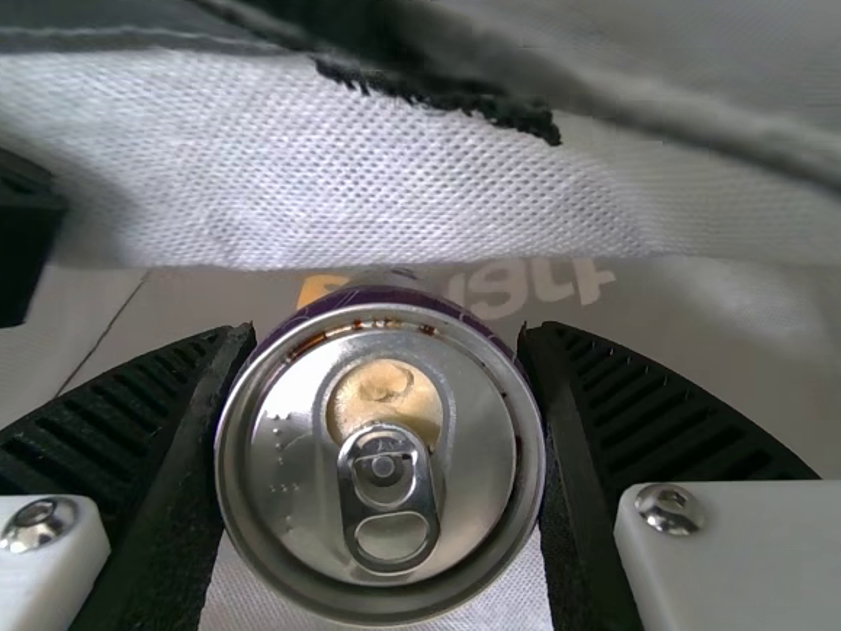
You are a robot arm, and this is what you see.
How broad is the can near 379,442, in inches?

I'd estimate 2.2 in.

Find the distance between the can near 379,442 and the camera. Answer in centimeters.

Approximately 9.1 cm.

